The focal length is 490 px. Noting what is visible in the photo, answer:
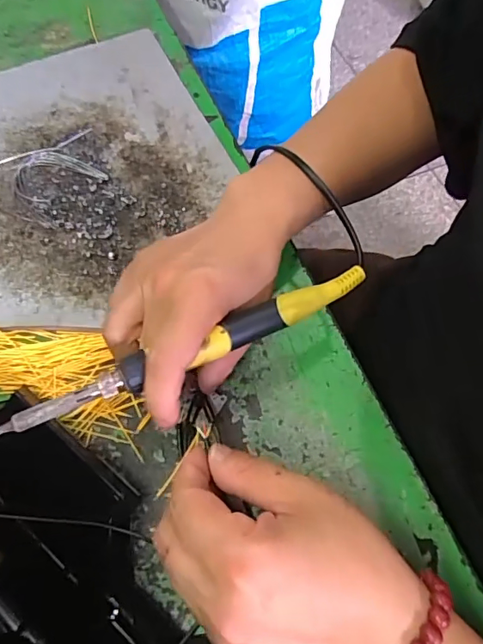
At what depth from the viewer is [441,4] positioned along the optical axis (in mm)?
295

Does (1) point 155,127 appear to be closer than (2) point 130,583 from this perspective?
No

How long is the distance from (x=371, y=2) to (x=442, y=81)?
1.602 meters

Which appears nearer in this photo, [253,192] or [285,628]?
[285,628]

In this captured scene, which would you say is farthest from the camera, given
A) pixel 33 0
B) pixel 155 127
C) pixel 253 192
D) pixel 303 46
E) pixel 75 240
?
pixel 303 46

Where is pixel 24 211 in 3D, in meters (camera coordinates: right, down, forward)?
(-0.157, -0.080, 0.342)

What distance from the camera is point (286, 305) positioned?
27.0cm

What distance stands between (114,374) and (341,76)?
57.15 inches

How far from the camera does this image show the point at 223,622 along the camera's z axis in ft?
0.644

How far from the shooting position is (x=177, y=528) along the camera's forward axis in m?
0.214

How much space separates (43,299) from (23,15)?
1.047ft

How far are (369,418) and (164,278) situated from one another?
15.2 cm

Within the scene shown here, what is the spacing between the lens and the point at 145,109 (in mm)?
384

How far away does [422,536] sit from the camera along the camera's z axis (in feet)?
0.934

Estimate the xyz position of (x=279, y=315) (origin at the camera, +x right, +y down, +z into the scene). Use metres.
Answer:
(0.021, -0.004, 0.270)

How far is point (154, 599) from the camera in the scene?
10.47 inches

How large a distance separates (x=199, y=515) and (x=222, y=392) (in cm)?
10.7

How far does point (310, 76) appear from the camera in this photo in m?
0.779

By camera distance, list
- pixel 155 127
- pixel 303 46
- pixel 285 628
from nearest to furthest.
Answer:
pixel 285 628 < pixel 155 127 < pixel 303 46

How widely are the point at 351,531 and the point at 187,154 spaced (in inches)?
11.02

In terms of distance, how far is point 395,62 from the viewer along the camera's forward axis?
33.0 cm

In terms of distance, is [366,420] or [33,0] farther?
[33,0]

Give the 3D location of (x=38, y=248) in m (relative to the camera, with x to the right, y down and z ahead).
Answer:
(-0.141, -0.051, 0.332)
